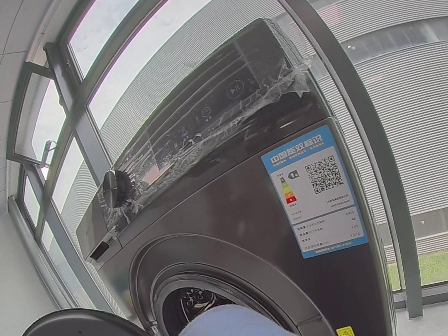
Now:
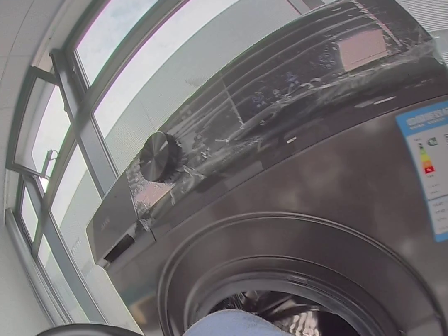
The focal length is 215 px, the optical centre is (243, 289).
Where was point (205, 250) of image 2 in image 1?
[155, 256]
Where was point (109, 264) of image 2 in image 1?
[94, 261]
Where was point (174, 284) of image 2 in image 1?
[140, 279]
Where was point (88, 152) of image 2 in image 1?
[84, 144]
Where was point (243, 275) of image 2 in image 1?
[181, 276]
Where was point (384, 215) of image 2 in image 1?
[261, 238]
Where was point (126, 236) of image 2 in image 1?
[103, 243]
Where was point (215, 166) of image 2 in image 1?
[148, 199]
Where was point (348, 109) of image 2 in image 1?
[226, 155]
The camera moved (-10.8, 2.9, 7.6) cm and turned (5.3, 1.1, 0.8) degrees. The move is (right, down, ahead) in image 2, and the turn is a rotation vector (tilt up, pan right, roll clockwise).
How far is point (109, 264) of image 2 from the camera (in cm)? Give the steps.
In image 1: (94, 261)
Lens distortion: too large to triangulate
Depth by eye: about 38.8 cm
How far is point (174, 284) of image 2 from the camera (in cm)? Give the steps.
In image 1: (140, 279)
Lens distortion: too large to triangulate
Depth by eye: about 33.0 cm
